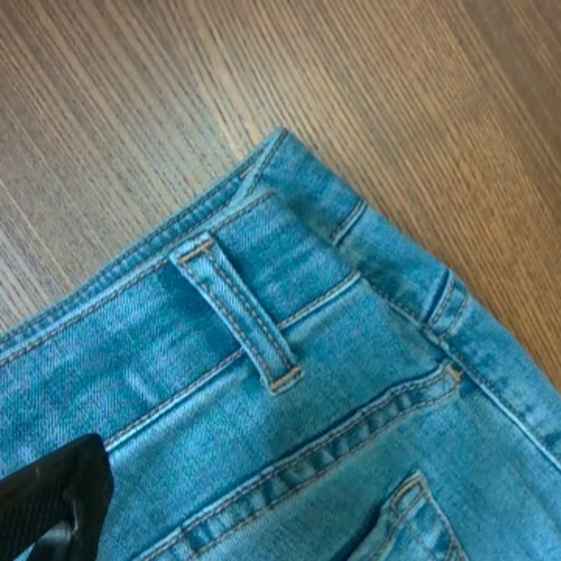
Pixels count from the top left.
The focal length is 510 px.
If the end effector travels 0.03 metres straight along where it's pointed, does it stop short of the denim? Answer yes or no. -> Yes
So if I just push forward from here, do I pass within 0.03 metres of the denim? Answer yes or no. -> No
